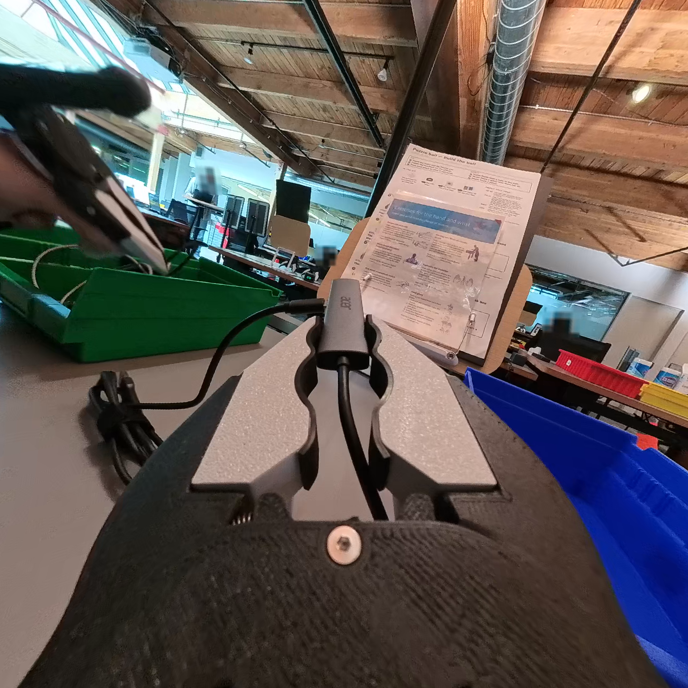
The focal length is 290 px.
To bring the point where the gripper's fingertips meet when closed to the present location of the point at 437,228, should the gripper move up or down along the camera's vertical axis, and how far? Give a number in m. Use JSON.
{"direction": "up", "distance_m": 0.207}

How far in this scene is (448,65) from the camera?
255.8 centimetres

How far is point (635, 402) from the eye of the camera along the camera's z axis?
138.7 cm

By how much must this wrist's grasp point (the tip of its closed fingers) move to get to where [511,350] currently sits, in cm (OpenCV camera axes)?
(133.2, 7.0, 213.7)

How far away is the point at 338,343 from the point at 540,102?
4.922 m

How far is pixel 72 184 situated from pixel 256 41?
5.811 metres

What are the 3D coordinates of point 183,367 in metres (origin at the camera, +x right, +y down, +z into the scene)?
(-0.195, 0.029, 0.350)

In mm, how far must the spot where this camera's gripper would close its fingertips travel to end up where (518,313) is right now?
440

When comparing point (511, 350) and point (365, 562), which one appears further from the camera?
point (511, 350)

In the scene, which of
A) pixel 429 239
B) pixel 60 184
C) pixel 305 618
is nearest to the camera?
pixel 305 618

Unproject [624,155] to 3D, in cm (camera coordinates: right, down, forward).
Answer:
(316.1, -212.0, 325.0)

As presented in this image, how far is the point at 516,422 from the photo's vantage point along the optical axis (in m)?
0.401

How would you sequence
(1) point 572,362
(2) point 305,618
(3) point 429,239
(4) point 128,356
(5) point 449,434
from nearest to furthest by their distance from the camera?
(2) point 305,618 → (5) point 449,434 → (4) point 128,356 → (3) point 429,239 → (1) point 572,362

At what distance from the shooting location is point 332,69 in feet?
13.664

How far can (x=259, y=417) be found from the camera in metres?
0.079

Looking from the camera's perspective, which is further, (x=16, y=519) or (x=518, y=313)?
(x=518, y=313)

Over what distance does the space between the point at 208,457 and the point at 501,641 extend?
0.205 feet

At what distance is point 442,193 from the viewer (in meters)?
0.586

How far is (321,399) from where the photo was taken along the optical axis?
39.8 centimetres

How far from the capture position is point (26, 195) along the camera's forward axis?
238 mm

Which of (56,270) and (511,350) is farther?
(511,350)

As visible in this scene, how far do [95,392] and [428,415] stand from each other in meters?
0.275

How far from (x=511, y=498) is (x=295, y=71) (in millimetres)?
6224

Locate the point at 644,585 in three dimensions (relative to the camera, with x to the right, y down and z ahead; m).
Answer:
(0.268, 0.215, 0.257)

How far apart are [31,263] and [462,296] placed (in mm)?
613

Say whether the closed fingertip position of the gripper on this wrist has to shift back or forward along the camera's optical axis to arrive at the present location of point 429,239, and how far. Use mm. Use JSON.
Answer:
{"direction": "forward", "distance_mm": 395}

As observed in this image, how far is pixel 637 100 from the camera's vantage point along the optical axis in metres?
2.736
